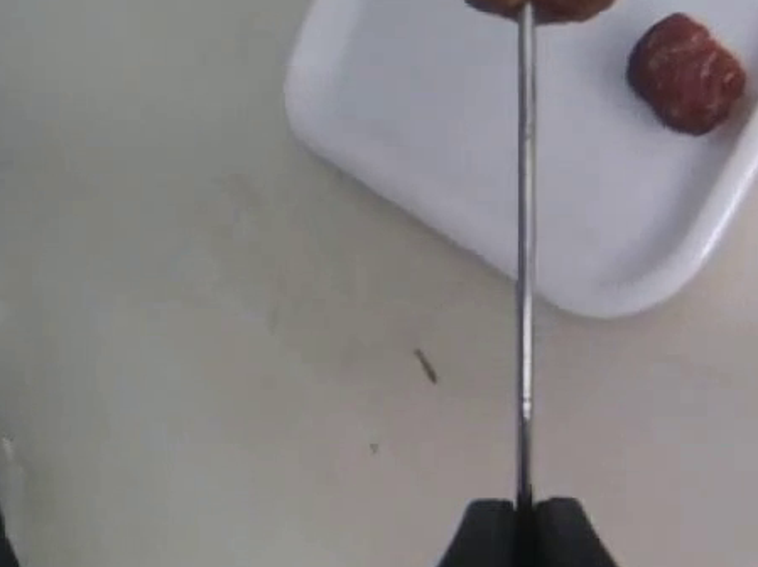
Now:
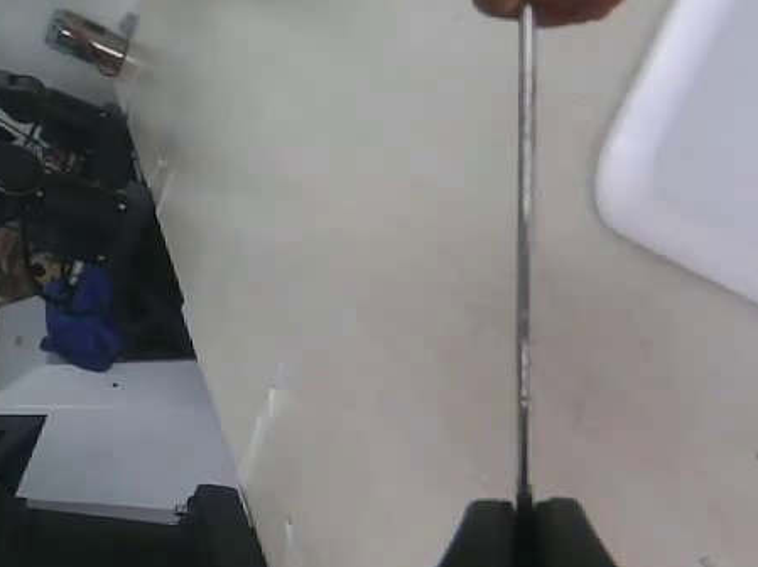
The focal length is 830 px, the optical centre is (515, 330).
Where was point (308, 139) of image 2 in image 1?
[13, 25]
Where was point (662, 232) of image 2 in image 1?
[343, 147]
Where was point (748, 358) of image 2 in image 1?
[410, 266]
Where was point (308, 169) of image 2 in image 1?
[14, 60]
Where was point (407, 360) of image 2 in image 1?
[120, 269]
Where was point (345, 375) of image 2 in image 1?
[59, 286]
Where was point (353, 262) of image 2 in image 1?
[64, 165]
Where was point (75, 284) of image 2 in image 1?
out of view
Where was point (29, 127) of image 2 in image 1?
out of view
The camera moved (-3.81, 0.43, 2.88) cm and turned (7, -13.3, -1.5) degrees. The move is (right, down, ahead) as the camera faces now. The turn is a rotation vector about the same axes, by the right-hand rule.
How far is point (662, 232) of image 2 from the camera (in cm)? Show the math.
Match in image 1: (343, 147)
Lens distortion: small
With the camera's turn undone = (343, 147) rotated by (-7, 13.3, 1.5) degrees = (543, 252)
Shift in x = 543 − 662 = -119 px
Pixels from centre = 543 − 515 = 28 px
Depth = (focal length × move right − pixels from centre × move ahead) / shift = (830 × (-3.81) − 28 × 2.88) / (-119) = (-3162.3 − 80.64) / (-119) = -3242.94 / (-119) = 27.3 cm
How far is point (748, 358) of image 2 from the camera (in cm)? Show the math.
Match in image 1: (410, 266)
Lens distortion: small
With the camera's turn undone = (410, 266) rotated by (-7, 13.3, 1.5) degrees = (604, 368)
Shift in x = 604 − 748 = -144 px
Pixels from centre = 604 − 515 = 89 px
Depth = (focal length × move right − pixels from centre × move ahead) / shift = (830 × (-3.81) − 89 × 2.88) / (-144) = (-3162.3 − 256.32) / (-144) = -3418.62 / (-144) = 23.7 cm
